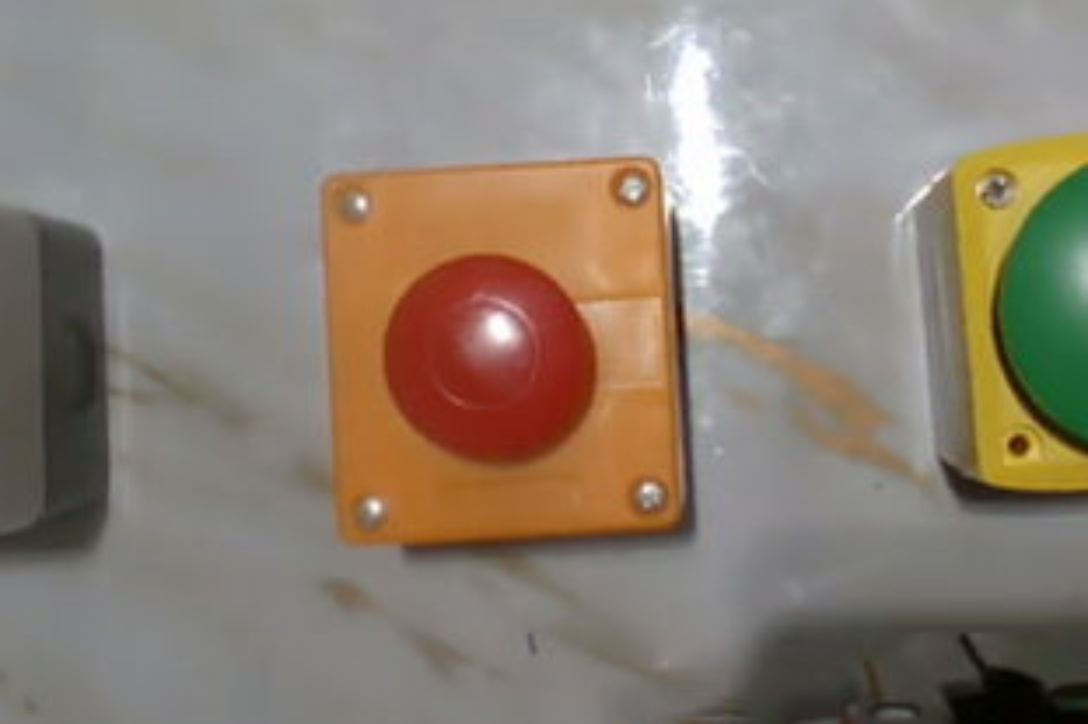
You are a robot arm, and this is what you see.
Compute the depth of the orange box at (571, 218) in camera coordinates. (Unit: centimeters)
33.0 centimeters
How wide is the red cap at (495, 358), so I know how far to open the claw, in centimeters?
4.0 centimeters
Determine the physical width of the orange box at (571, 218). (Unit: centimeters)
7.2 centimeters
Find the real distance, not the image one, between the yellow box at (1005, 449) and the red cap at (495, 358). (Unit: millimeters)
107 millimeters
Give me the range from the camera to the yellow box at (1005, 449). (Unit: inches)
12.9 inches
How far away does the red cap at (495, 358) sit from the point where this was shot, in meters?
0.305 meters
